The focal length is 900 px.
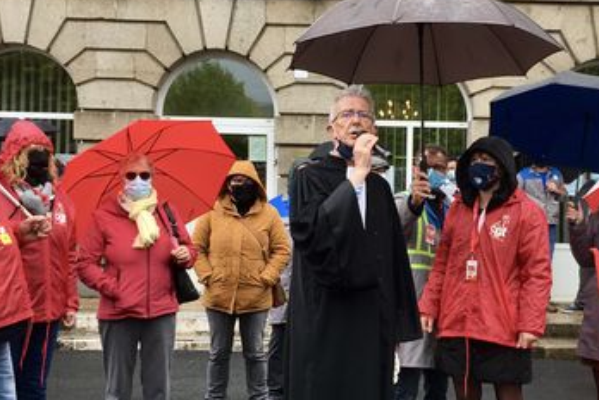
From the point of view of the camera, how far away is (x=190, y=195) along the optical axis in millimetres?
6080

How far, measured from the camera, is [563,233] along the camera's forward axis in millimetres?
13425

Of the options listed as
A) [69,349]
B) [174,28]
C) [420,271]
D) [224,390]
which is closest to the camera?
[420,271]

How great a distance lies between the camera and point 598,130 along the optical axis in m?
5.58

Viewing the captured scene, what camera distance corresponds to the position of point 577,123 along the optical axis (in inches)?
221

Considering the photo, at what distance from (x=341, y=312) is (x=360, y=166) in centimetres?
69

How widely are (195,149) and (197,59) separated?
8385 millimetres

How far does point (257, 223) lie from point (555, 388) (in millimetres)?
3458

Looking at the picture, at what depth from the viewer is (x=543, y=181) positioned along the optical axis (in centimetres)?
1133

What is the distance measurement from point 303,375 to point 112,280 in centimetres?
179

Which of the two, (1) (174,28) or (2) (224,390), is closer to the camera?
(2) (224,390)

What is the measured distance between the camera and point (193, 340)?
10.4 m

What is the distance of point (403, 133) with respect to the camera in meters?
13.9

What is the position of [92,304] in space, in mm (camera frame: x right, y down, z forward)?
(-2889, 1459, 12855)

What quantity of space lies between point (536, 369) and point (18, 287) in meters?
6.14

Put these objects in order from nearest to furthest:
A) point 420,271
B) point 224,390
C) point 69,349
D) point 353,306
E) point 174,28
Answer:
1. point 353,306
2. point 420,271
3. point 224,390
4. point 69,349
5. point 174,28

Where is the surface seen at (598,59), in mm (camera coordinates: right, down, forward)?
(4617, -2173, 13646)

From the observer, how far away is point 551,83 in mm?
5357

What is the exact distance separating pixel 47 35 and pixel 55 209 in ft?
29.8

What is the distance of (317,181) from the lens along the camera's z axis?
169 inches

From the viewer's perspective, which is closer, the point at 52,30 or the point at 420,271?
the point at 420,271

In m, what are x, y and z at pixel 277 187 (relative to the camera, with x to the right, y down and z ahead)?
(-0.32, -0.20, 13.84)

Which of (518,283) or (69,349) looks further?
(69,349)
